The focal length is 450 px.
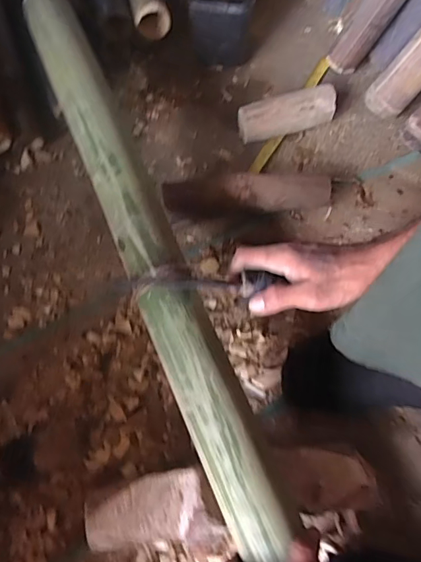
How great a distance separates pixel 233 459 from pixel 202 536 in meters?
0.129

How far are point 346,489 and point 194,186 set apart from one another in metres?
0.441

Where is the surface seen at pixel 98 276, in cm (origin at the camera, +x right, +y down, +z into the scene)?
(-16.9, -0.7, 68.0)

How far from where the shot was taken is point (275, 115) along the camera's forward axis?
2.363ft

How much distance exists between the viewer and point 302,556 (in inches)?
15.67

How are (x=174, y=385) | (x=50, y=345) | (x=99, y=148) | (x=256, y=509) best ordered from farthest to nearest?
(x=50, y=345), (x=99, y=148), (x=174, y=385), (x=256, y=509)

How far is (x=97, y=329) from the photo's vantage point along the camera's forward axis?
641mm

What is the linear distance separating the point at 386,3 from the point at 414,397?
1.898 ft

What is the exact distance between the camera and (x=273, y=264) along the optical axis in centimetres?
46.6

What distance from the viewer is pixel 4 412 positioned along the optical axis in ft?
1.951

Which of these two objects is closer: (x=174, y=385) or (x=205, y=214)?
(x=174, y=385)

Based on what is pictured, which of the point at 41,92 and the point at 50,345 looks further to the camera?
the point at 41,92

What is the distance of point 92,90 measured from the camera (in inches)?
22.49

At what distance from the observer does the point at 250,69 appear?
0.806 m

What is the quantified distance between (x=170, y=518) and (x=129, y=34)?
0.748 metres

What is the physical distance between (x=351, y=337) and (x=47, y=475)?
413 mm

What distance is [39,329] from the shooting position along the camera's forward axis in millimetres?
647

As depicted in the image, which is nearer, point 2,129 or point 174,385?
point 174,385

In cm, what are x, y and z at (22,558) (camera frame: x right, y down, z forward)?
(-22.3, 32.9, 52.8)

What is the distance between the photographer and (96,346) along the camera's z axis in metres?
0.632

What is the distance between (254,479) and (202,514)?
0.360 feet

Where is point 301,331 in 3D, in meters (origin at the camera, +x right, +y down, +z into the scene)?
(0.128, 0.071, 0.636)

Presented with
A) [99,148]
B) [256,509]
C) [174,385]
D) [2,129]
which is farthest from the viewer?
[2,129]
